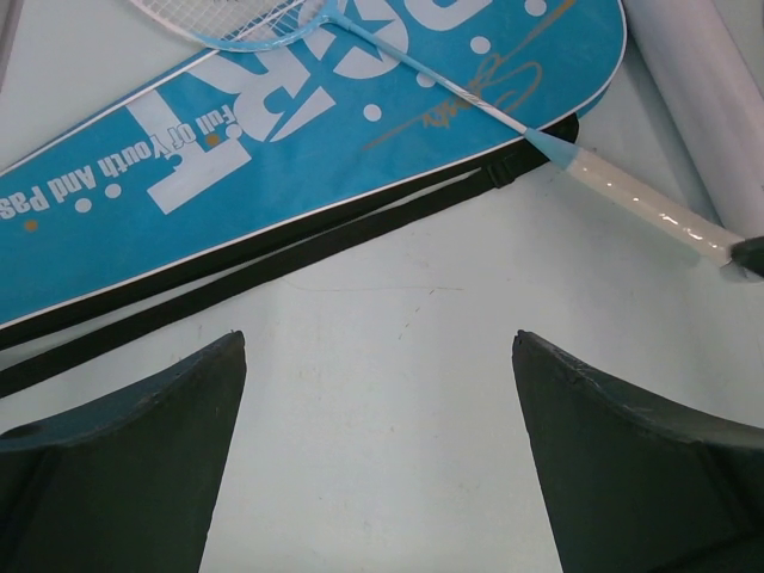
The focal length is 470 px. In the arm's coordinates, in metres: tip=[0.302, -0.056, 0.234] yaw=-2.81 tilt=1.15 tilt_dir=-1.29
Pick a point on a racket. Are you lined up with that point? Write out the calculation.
Racket: at (223, 24)
Spot straight below the gripper: (353, 387)
Offset right in the picture: about -0.117 m
Offset up in the picture: about 0.311 m
Picture right, in the arm's axes = (cos(yaw), sin(yaw)) = (cos(-2.81), sin(-2.81)) = (-0.946, -0.326)
Picture up, in the arm's axes = (-sin(yaw), cos(yaw)) = (0.326, -0.946)
Move = offset right * picture right + offset up * picture up = -0.117 * (-0.946, -0.326) + 0.311 * (0.326, -0.946) = (0.212, -0.256) m
Target = tip + move = (0.302, -0.056) + (0.212, -0.256) = (0.514, -0.312) m
Distance to move = sqrt(0.212^2 + (-0.256)^2) = 0.332 m
Lined up (within 0.02 m)? 0.332 >= 0.02, so no
